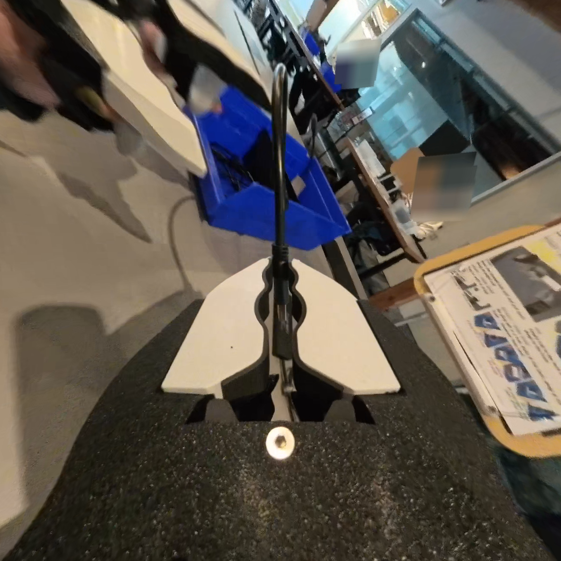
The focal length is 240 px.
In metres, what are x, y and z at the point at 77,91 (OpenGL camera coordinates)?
(-0.108, 0.100, -0.125)

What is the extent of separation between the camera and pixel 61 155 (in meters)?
0.228

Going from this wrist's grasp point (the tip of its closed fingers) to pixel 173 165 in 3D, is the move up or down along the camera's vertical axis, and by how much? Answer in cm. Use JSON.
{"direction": "up", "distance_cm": 15.4}

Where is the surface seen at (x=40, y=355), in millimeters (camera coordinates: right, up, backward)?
(-161, -50, -158)

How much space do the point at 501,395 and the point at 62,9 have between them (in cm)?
61.2

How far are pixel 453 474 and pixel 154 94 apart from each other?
0.176 m

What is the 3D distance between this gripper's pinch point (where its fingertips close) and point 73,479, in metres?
0.116

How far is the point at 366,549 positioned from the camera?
36mm

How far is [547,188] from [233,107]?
4.139 metres

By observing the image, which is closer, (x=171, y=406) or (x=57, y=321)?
(x=171, y=406)

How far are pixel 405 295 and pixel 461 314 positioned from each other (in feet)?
7.200

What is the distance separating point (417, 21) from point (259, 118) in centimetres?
624.3

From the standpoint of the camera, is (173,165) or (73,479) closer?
(73,479)

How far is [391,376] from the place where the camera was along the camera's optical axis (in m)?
0.066

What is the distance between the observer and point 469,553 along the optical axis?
3.6cm

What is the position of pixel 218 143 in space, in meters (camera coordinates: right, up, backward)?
(-0.111, 0.248, -0.424)

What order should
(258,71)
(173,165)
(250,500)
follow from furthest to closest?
1. (258,71)
2. (173,165)
3. (250,500)

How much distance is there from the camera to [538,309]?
1.265 ft

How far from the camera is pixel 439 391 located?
0.204 ft

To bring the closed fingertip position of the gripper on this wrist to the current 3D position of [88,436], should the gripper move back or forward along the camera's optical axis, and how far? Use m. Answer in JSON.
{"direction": "back", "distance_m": 0.090}

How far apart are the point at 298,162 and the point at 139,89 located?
0.471 metres

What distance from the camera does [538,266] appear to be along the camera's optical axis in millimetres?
398

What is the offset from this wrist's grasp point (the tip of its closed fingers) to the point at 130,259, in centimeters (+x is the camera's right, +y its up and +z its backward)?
(-14.7, 1.1, -8.9)

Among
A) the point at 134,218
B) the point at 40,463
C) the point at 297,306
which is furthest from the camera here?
the point at 134,218

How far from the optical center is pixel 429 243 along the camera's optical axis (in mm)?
3531

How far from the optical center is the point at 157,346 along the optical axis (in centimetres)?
7.4

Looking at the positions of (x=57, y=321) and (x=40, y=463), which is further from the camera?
(x=57, y=321)
